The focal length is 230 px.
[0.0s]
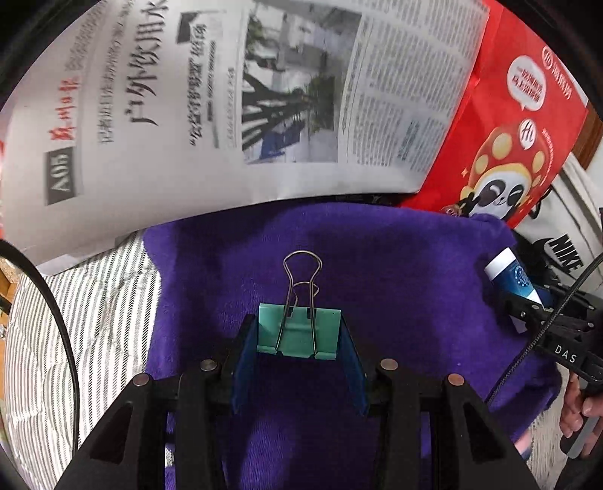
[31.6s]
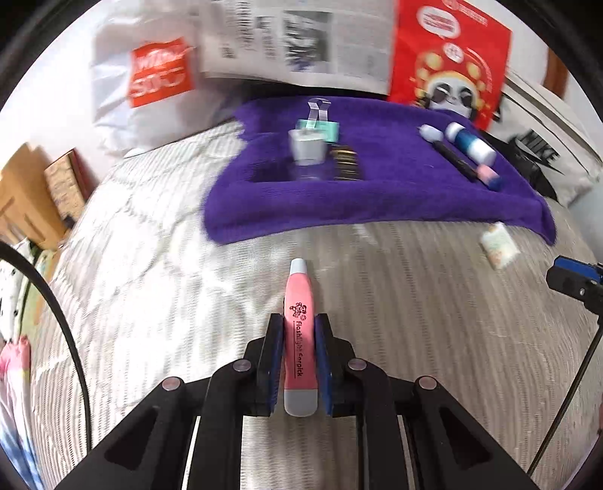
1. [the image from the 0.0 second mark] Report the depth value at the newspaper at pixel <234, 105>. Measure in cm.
9.3 centimeters
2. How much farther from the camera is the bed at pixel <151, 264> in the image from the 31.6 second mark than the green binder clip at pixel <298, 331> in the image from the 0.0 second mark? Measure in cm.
4.3 centimeters
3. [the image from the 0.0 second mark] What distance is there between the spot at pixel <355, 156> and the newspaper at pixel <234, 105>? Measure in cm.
8.3 centimeters
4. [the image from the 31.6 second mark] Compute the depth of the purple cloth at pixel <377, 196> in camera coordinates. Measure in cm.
14.6 centimeters
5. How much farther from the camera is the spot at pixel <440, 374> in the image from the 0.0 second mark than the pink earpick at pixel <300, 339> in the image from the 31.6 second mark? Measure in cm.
2.1 centimeters
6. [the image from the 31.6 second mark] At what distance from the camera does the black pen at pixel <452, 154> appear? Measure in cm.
21.9 centimeters
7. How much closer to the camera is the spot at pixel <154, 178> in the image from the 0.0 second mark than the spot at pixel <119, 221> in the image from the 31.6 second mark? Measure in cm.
10.9 centimeters
